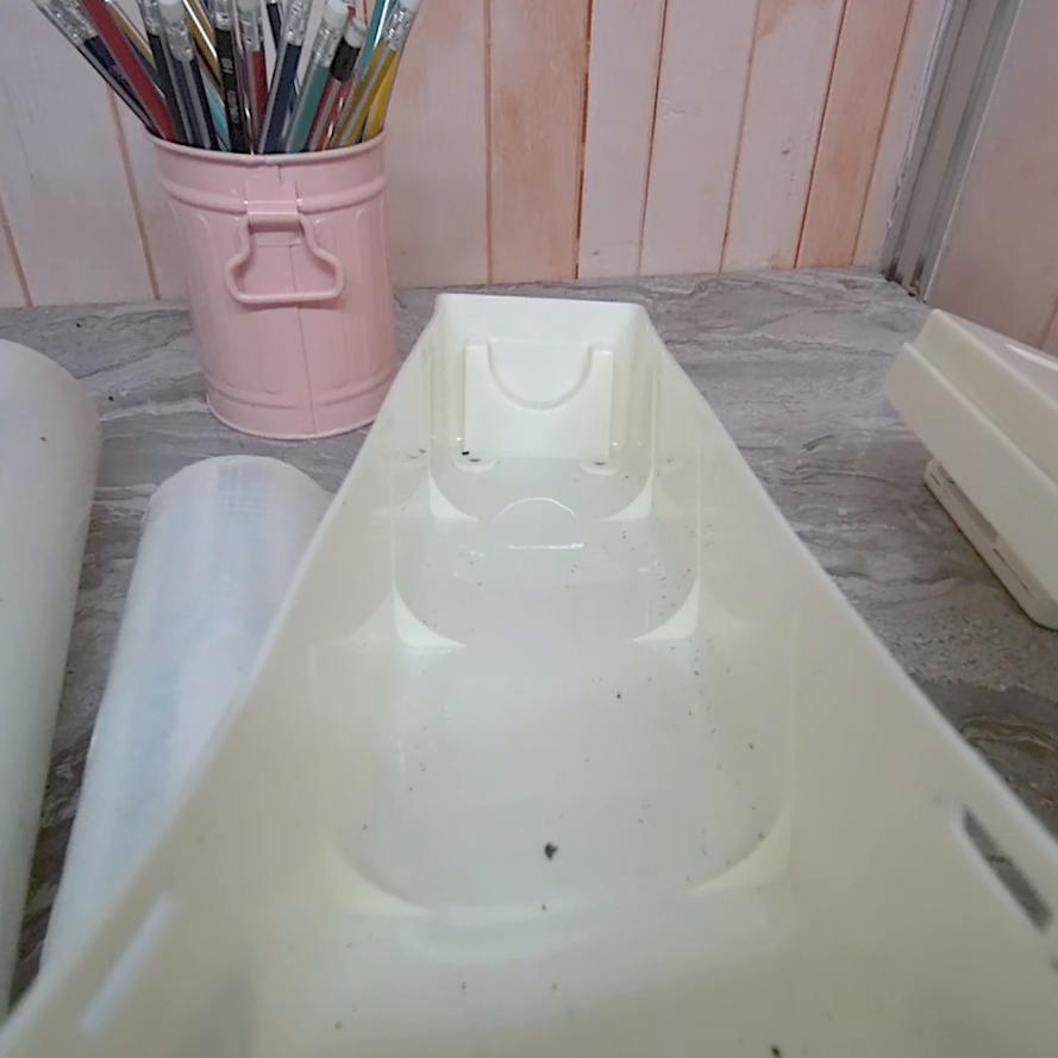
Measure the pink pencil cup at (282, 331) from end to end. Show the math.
Physical span: about 10.9 cm
Edge pixels: (269, 156), (290, 438)
Span in pixels = sqrt((290 - 269)^2 + (438 - 156)^2) = 283 px
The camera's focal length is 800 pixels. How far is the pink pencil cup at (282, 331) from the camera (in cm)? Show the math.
Depth = focal length * physical span / span in pixels = 800 * 10.9 / 283 = 30.8 cm
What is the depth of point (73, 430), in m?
0.267
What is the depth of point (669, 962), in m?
0.185
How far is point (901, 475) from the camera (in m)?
0.367
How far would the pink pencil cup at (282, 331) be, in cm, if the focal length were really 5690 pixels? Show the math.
Depth = focal length * physical span / span in pixels = 5690 * 10.9 / 283 = 219.2 cm
